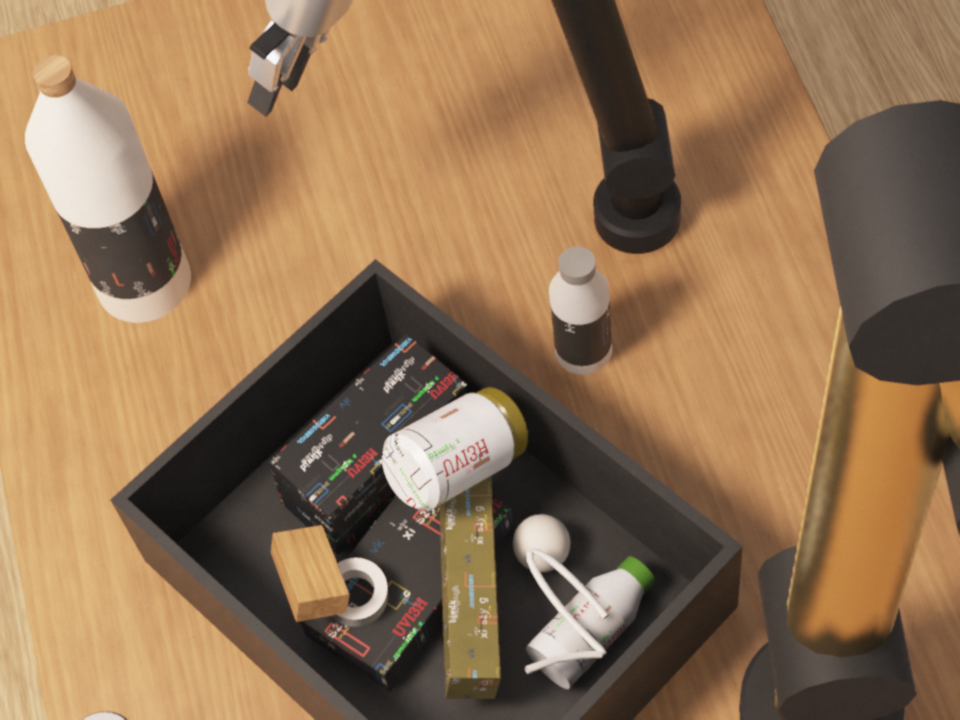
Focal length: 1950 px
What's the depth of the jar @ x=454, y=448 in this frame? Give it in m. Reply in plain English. The depth is 1.51 meters.
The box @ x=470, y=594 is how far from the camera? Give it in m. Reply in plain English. Around 1.53 meters.
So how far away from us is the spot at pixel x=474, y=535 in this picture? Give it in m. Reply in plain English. It's 1.55 meters away.
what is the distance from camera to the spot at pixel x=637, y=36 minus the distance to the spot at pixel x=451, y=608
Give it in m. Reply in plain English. By about 0.38 meters.
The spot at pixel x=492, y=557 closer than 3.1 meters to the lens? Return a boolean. true
